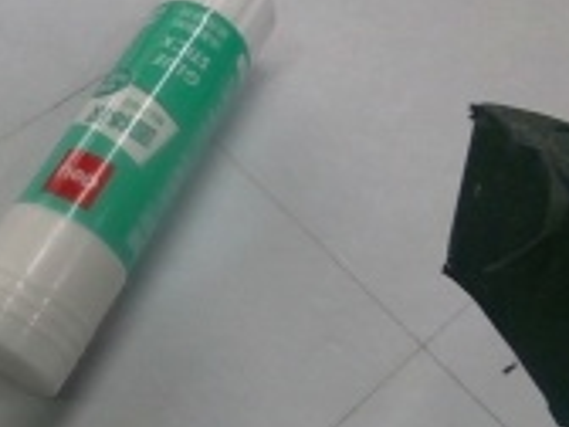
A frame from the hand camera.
range offset the spot at pixel 79,201 behind the spot at pixel 557,272:
3.3 cm.
the spot at pixel 225,421 depth estimate:
13.7 cm.
depth to the spot at pixel 343,221:
16.2 cm.
the spot at pixel 1,323 distance to camera:
11.6 cm.
measured depth of the spot at pixel 38,181:
13.0 cm.
measured depth of the spot at pixel 35,49:
17.2 cm.
measured distance the spot at pixel 38,181 to the spot at pixel 35,49:
5.6 cm.
